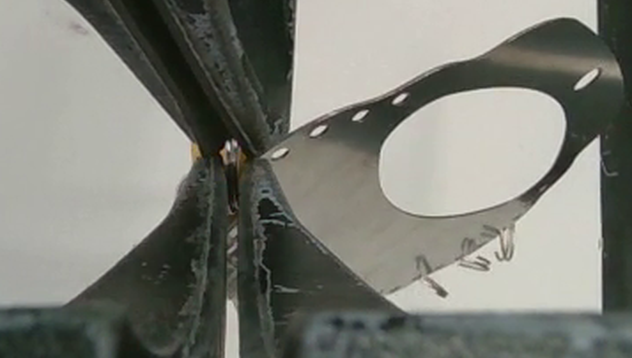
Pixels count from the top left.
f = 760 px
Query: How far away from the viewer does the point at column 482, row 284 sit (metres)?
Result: about 0.411 metres
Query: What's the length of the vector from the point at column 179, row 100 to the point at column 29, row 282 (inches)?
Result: about 15.9 inches
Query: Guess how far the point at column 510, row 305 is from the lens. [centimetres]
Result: about 40.5 centimetres
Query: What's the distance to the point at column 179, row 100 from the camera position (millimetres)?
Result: about 125 millimetres
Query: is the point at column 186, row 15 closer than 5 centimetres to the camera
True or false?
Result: false
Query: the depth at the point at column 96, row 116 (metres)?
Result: about 0.508 metres
